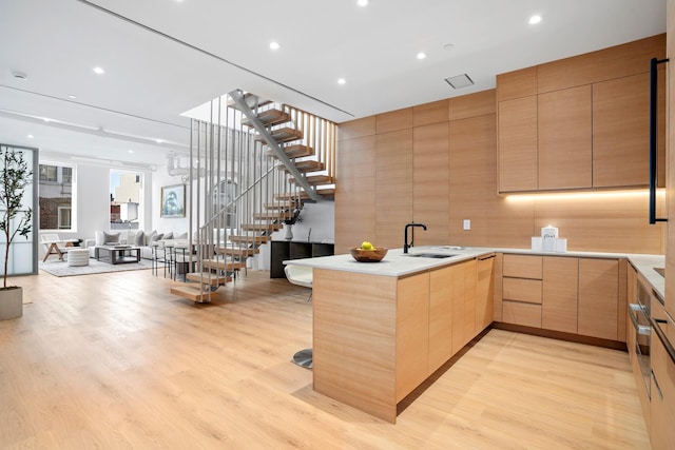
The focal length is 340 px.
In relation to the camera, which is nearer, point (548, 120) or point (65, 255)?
point (548, 120)

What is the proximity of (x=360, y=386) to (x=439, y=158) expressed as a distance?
10.8 feet

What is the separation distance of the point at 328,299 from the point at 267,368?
964mm

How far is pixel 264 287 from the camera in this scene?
6.12 meters

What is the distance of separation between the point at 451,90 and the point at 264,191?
16.5 ft

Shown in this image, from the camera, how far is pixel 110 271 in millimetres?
7855

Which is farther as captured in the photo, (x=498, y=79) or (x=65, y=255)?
(x=65, y=255)

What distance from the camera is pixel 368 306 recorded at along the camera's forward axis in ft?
6.66

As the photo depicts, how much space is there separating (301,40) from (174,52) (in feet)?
4.22

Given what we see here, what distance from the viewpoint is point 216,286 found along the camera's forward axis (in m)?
5.05

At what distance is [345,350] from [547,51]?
3335 millimetres

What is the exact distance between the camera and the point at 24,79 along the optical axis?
401 centimetres

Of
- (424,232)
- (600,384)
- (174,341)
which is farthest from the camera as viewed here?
(424,232)

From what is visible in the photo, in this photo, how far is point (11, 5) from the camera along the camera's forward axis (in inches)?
105

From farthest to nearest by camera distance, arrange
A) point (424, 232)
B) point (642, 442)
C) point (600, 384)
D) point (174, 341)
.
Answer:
point (424, 232)
point (174, 341)
point (600, 384)
point (642, 442)

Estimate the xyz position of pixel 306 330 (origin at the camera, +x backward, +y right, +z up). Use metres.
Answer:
(-3.69, -0.34, -1.14)

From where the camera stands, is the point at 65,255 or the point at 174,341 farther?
the point at 65,255

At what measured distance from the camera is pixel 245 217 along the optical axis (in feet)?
22.0

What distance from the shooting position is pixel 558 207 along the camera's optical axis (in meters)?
3.64

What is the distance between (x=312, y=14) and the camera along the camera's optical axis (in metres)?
2.75

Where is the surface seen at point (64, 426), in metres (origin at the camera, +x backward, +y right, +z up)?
(-1.92, -1.54, -1.14)

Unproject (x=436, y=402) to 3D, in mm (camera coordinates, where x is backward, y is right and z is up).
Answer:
(-2230, 647, -1163)

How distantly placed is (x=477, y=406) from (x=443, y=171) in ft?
9.85
